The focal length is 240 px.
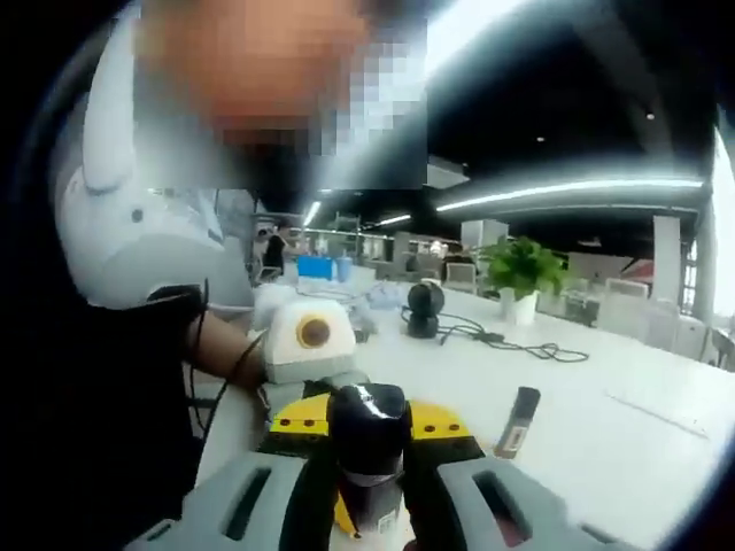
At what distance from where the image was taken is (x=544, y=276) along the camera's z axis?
671 millimetres

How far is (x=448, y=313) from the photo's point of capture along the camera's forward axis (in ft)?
2.89

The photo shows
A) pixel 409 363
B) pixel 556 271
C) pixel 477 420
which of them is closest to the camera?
pixel 477 420

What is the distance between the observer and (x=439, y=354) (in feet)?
1.62

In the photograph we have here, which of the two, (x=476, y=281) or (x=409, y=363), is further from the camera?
(x=476, y=281)

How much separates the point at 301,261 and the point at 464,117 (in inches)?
102.07

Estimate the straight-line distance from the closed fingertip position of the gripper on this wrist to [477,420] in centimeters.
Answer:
21.2

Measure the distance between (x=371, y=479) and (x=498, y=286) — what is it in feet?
2.74

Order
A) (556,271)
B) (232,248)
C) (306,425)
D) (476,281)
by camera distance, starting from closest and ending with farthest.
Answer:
(306,425) < (556,271) < (232,248) < (476,281)

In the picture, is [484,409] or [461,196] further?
[461,196]

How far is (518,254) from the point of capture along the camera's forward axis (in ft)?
2.40

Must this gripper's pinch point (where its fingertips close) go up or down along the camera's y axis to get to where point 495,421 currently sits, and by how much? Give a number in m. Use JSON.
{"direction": "down", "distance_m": 0.125}

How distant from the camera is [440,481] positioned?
0.154ft

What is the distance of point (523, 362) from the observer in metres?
0.45

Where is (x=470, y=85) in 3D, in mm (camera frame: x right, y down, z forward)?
(925, -1996, 1731)

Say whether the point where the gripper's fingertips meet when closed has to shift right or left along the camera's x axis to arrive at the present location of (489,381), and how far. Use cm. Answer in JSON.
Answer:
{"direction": "right", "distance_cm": 18.1}

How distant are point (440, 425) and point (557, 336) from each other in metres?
0.79

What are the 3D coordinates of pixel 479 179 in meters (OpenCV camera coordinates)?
(1.870, -1.914, 3.972)

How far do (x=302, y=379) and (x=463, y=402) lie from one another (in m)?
0.24

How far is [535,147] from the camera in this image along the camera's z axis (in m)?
2.43

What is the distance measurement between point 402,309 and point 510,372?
0.48 metres

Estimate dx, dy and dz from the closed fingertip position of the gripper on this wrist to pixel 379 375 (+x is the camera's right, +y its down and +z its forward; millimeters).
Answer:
(-10, 99, 255)

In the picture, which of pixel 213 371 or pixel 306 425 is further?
pixel 213 371

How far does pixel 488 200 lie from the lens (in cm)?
419.1

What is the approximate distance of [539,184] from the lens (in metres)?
3.21

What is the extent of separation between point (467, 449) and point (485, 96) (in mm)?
2910

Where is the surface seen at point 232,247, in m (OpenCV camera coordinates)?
(-0.864, -0.208, 1.247)
